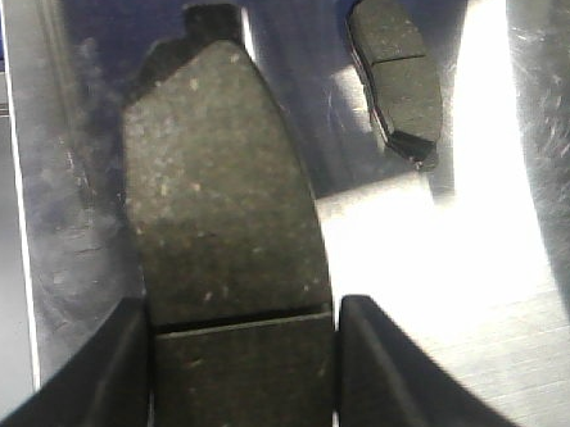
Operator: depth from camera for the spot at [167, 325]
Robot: About 4.5 in from the camera.
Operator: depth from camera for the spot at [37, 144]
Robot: About 12.3 in from the camera.
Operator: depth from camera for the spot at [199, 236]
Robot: About 4.4 in from the camera.
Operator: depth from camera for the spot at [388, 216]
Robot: About 12.7 in from the camera.
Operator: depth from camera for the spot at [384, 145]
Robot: About 13.4 in from the camera.
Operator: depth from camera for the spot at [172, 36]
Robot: About 13.8 in from the camera.
